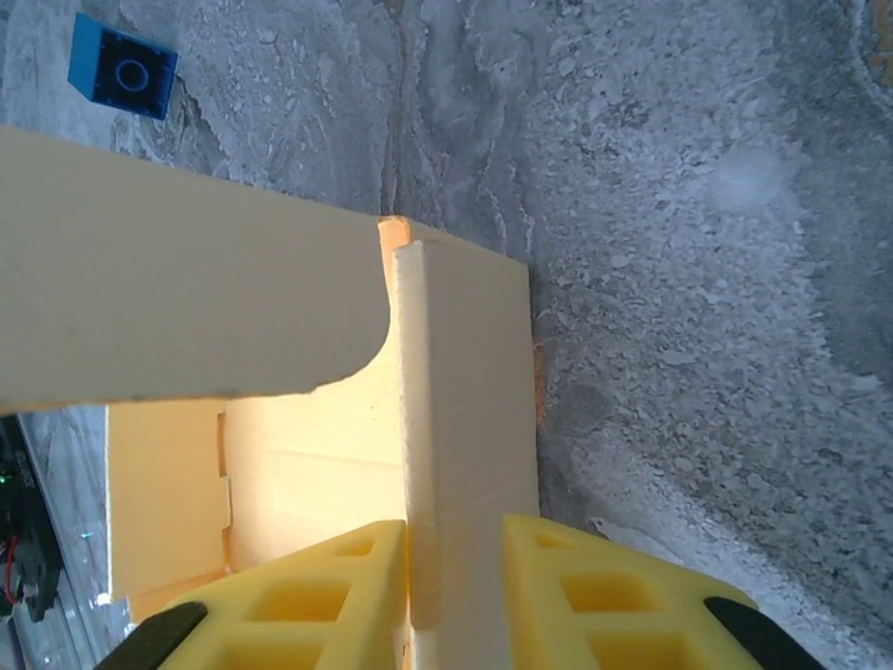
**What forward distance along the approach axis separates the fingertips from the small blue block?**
7.9 in

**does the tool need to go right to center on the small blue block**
no

